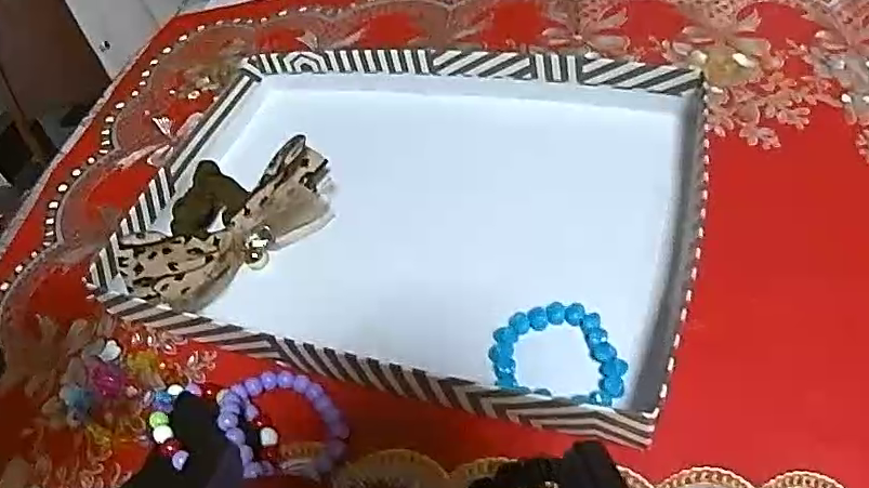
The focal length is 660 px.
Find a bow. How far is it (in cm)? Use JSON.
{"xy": [168, 268], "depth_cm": 36.4}
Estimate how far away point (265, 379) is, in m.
0.331
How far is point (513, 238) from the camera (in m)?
0.355
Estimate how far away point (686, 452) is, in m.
0.261
